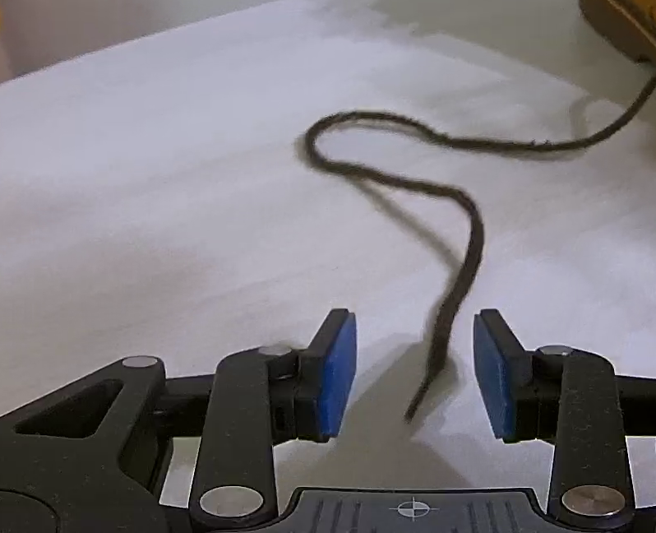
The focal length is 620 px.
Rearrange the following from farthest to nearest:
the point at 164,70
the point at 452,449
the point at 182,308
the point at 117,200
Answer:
the point at 164,70 > the point at 117,200 > the point at 182,308 > the point at 452,449

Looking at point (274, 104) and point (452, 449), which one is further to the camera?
point (274, 104)

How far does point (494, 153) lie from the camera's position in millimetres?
244

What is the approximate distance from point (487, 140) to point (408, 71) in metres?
0.07

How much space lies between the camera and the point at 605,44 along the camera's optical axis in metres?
0.29

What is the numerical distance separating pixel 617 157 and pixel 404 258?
0.10 metres

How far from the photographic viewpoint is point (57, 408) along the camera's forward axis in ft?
0.28

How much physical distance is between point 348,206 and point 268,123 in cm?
7.4

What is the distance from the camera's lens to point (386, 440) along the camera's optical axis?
0.16 meters

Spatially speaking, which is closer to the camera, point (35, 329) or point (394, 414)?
point (394, 414)

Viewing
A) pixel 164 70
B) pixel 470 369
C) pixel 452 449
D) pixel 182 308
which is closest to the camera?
pixel 452 449

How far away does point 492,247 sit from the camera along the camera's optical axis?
209mm

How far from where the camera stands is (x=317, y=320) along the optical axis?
0.20 metres

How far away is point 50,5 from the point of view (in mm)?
1421

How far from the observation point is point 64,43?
150.5 centimetres

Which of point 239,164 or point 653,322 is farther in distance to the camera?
point 239,164

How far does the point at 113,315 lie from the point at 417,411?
11.6cm

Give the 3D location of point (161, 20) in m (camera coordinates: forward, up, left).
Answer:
(1.501, 0.634, 0.459)

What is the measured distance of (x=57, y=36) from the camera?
1489 millimetres

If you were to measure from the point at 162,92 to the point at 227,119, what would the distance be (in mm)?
57

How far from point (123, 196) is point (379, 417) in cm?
16.1

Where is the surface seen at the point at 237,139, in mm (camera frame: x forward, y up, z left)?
(280, 58, 43)

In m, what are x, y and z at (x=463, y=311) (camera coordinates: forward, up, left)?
(0.193, -0.015, -0.043)
